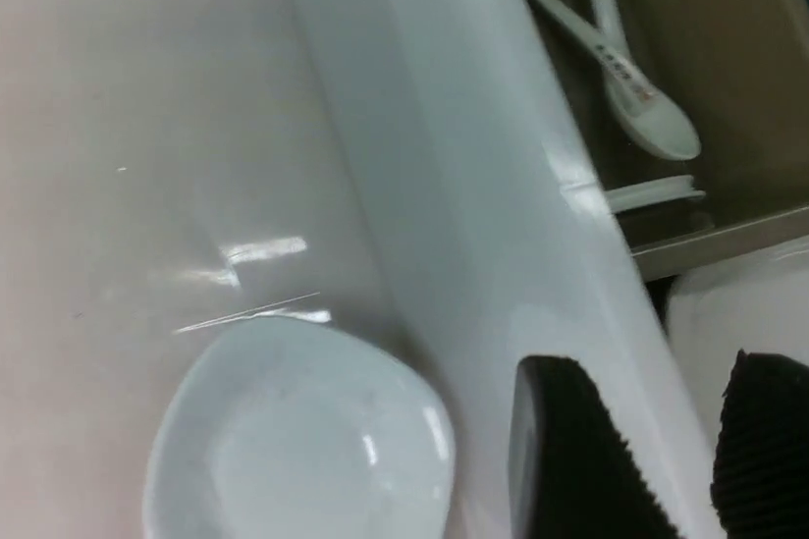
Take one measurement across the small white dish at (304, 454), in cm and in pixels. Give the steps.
Real span ≈ 12.3 cm
Edges: (160, 429), (451, 429)
Apparent span = 451 - 160 = 291 px
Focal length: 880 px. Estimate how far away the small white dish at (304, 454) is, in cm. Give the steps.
Depth = focal length · real span / apparent span = 880 · 12.3 / 291 = 37.2 cm
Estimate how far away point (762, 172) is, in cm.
48.1
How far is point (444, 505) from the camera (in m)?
0.380
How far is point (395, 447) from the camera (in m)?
0.393
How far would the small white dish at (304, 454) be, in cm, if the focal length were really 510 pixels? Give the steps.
Depth = focal length · real span / apparent span = 510 · 12.3 / 291 = 21.6 cm
